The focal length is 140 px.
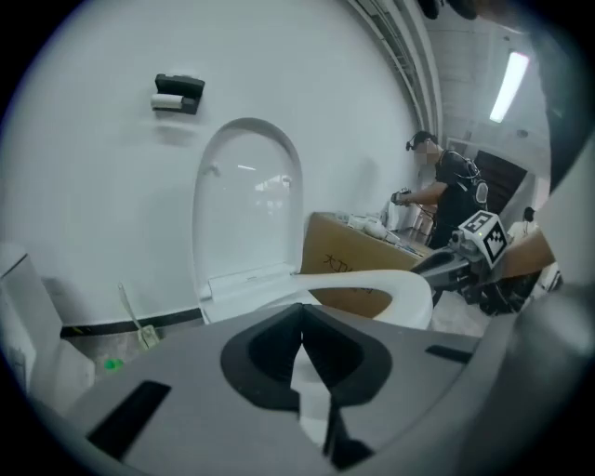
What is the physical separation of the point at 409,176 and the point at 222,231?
309.3 centimetres

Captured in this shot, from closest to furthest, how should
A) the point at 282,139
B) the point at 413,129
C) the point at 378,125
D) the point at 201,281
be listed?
the point at 201,281
the point at 282,139
the point at 378,125
the point at 413,129

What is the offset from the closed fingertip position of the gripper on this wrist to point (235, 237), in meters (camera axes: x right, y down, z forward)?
(-0.206, -0.053, 0.300)

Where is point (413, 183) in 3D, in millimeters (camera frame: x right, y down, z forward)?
(2358, -1124, 2352)

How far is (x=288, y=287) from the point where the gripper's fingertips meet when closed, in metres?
0.396

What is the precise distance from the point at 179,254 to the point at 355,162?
1299 mm

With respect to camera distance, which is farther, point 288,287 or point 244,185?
point 288,287

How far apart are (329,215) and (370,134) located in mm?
894

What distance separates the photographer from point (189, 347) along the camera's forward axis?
0.042m

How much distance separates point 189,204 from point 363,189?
53.29 inches

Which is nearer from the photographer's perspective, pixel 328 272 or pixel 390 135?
pixel 328 272

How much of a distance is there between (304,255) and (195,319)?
81.9 cm

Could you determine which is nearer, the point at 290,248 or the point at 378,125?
the point at 290,248

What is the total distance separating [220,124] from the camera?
413 millimetres

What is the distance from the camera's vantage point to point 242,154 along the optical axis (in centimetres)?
36.3

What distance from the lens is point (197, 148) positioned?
404 millimetres

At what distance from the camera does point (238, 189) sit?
1.258ft

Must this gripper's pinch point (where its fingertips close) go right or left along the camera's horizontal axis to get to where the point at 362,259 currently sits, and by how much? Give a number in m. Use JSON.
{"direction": "right", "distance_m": 0.316}

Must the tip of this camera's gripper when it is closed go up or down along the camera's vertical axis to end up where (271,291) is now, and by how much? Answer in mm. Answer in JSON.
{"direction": "down", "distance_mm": 129}

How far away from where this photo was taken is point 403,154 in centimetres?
170.1

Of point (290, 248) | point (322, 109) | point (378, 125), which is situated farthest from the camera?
point (378, 125)

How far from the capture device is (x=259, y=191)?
1.418 ft

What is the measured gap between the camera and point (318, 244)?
0.912 metres

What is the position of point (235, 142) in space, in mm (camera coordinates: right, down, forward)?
(-185, -273, 339)

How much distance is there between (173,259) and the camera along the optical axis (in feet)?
1.598

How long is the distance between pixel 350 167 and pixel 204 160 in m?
1.021

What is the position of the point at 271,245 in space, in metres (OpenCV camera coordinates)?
(-0.103, 0.031, 0.511)
